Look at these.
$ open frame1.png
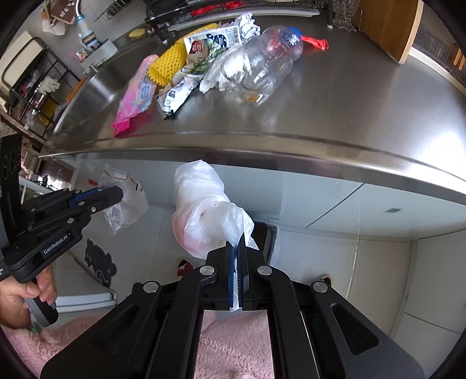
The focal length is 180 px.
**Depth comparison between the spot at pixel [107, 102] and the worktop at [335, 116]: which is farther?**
The spot at pixel [107, 102].

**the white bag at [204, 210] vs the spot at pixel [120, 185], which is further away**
The spot at pixel [120, 185].

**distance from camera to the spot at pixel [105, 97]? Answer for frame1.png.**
0.639 m.

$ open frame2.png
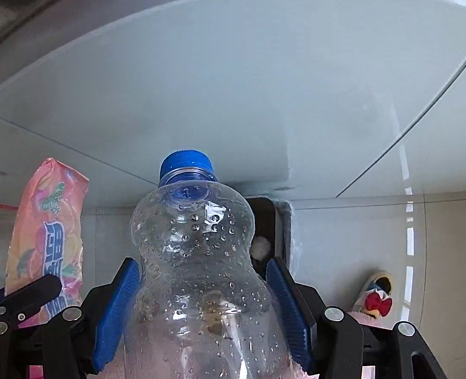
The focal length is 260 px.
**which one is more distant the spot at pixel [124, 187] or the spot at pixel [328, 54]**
The spot at pixel [124, 187].

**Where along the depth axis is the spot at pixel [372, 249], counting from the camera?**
0.698 m.

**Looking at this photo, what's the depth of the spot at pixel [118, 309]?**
0.079 m.

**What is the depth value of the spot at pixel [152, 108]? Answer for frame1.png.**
0.223 m.

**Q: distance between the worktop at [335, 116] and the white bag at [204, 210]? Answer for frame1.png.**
0.156 m.

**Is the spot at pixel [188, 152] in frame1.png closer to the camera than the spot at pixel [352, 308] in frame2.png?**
Yes.

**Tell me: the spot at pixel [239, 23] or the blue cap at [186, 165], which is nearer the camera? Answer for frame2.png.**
The spot at pixel [239, 23].

